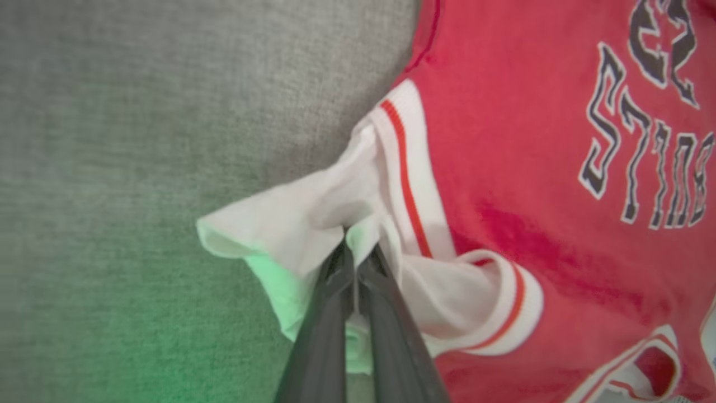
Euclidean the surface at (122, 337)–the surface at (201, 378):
2.5 cm
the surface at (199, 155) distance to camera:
7.3 cm
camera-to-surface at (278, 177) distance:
8.1 cm
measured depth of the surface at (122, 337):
7.3 cm
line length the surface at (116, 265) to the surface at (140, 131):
3.6 cm
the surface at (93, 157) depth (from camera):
6.7 cm
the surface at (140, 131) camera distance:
6.9 cm
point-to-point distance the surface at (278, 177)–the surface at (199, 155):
2.1 cm
